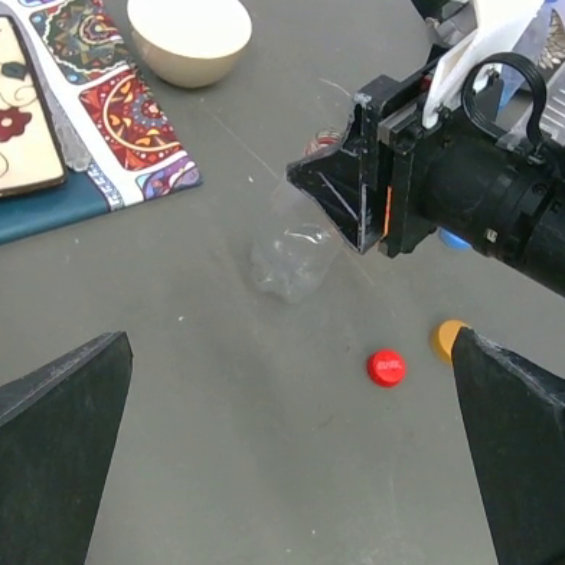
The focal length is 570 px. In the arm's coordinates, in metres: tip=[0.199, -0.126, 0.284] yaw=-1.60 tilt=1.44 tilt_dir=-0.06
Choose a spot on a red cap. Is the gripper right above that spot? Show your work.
Red cap: at (385, 365)
Spot straight below the gripper: (188, 515)
Offset right in the picture: about 0.146 m
Offset up in the picture: about 0.119 m
Picture right, in the arm's axes = (cos(yaw), sin(yaw)) = (cos(-1.60), sin(-1.60)) = (-0.029, -1.000)
Picture up, in the arm's axes = (-sin(yaw), cos(yaw)) = (1.000, -0.029)
Move = offset right * picture right + offset up * picture up = 0.146 * (-0.029, -1.000) + 0.119 * (1.000, -0.029) = (0.115, -0.149) m
Goal = tip + move = (0.199, -0.126) + (0.115, -0.149) = (0.314, -0.275) m
Length of the move = sqrt(0.115^2 + (-0.149)^2) = 0.188 m
Lined up (within 0.02 m)? 0.188 >= 0.02, so no
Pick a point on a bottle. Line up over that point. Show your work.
Bottle: at (296, 242)
Spot straight below the gripper: (188, 515)
Offset right in the picture: about 0.066 m
Offset up in the picture: about 0.215 m
Picture right, in the arm's axes = (cos(yaw), sin(yaw)) = (cos(-1.60), sin(-1.60)) = (-0.029, -1.000)
Picture up, in the arm's axes = (-sin(yaw), cos(yaw)) = (1.000, -0.029)
Move = offset right * picture right + offset up * picture up = 0.066 * (-0.029, -1.000) + 0.215 * (1.000, -0.029) = (0.213, -0.072) m
Goal = tip + move = (0.199, -0.126) + (0.213, -0.072) = (0.412, -0.198) m
Length of the move = sqrt(0.213^2 + (-0.072)^2) = 0.225 m
Lined up before the move (within 0.02 m)? 0.225 >= 0.02, so no
